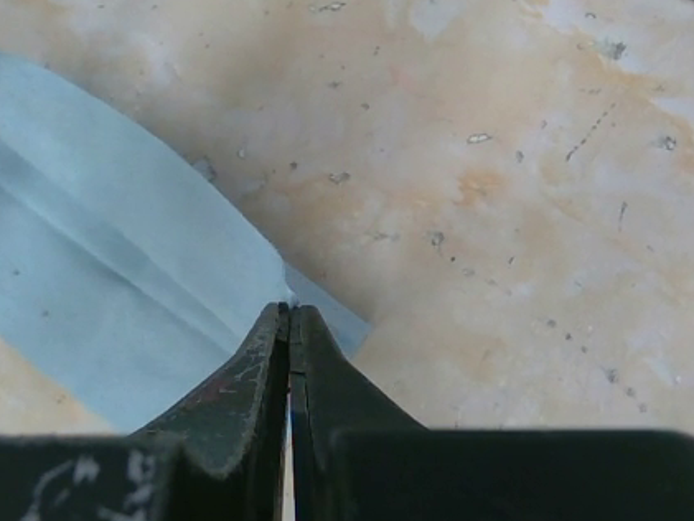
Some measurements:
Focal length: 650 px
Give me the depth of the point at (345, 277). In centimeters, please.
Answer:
19.4 cm
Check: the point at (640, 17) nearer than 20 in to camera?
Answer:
yep
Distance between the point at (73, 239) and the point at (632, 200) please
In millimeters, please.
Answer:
169 mm
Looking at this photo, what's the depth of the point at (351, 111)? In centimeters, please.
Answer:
19.6 cm
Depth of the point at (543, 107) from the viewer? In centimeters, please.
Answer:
19.2 cm
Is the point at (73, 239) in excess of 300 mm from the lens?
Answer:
nope
